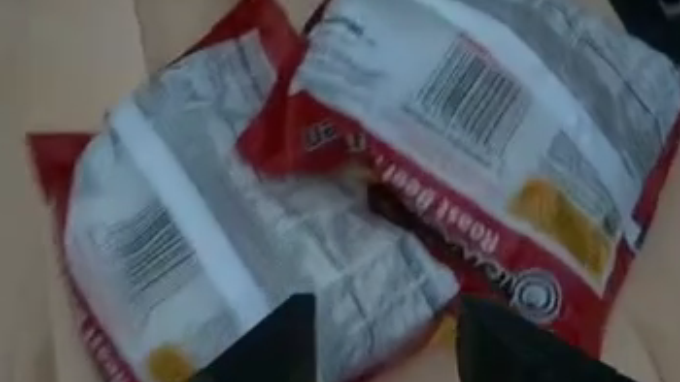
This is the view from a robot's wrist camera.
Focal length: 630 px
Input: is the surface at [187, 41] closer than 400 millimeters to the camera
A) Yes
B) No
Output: A
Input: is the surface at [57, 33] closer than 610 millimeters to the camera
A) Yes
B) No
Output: A
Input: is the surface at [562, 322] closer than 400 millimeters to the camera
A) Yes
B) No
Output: A
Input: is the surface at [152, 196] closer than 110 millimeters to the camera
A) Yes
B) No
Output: B
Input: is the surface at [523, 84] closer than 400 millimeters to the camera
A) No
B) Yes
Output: B
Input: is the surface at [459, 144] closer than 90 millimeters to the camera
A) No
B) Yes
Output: A
